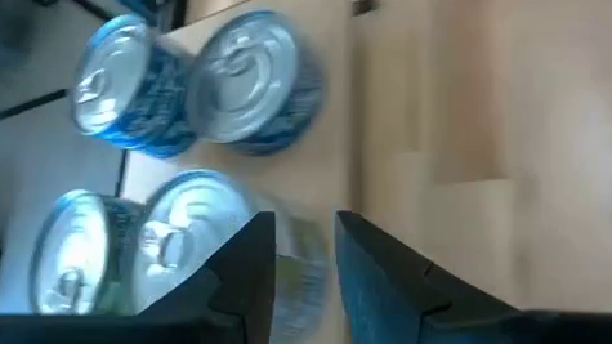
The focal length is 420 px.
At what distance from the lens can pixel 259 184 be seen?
0.254 m

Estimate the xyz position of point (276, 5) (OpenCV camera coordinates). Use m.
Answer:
(-0.021, -0.115, 0.286)

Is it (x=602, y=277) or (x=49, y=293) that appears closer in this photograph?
(x=602, y=277)

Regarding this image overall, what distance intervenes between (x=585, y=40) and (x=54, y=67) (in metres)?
2.995

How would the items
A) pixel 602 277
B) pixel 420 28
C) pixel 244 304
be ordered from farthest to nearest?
pixel 420 28
pixel 602 277
pixel 244 304

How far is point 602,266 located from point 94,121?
11.14 inches

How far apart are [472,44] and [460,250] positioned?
0.122 meters

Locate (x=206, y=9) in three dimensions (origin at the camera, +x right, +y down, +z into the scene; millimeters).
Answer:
(-98, -160, 400)

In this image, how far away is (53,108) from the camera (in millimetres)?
2426

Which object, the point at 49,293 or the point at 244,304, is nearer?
the point at 244,304

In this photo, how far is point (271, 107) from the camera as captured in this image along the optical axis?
8.76 inches

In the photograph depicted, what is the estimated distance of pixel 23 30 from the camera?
3.001 meters

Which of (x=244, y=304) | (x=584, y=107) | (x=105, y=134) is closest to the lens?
(x=244, y=304)

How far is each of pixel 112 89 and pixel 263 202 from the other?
0.448 feet

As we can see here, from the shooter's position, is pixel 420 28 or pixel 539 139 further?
pixel 420 28

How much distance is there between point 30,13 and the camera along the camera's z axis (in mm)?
3013

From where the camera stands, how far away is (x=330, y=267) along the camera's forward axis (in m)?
0.216

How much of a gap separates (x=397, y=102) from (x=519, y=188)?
0.088m

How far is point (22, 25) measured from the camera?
303.3cm

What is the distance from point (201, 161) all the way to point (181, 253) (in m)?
0.110

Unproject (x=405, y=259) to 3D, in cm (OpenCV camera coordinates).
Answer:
(1.8, 1.6, 7.9)

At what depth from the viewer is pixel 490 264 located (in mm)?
221

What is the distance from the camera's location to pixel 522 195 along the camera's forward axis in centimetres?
22.2
